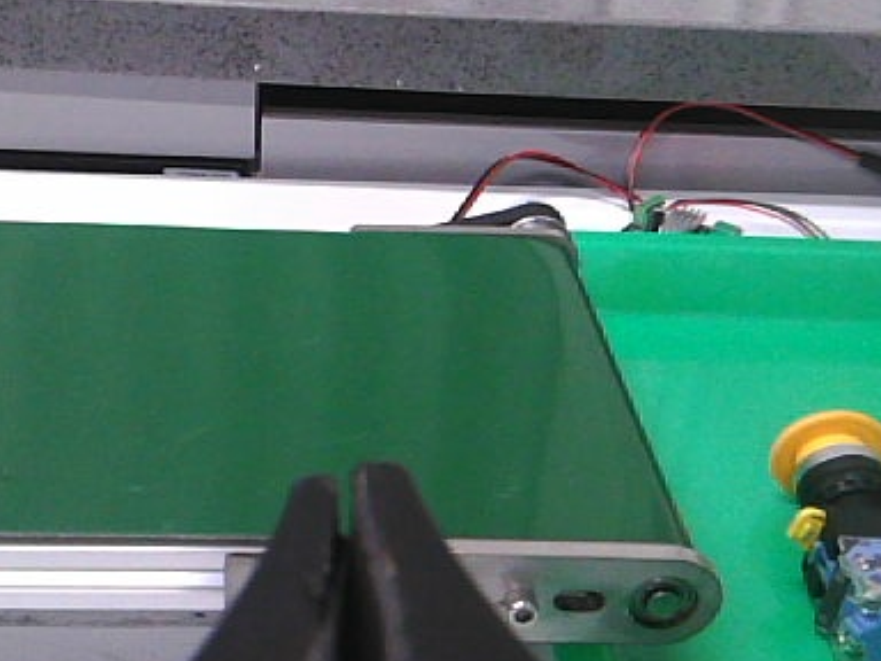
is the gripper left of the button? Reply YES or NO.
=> YES
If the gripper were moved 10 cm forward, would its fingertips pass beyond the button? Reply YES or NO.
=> NO
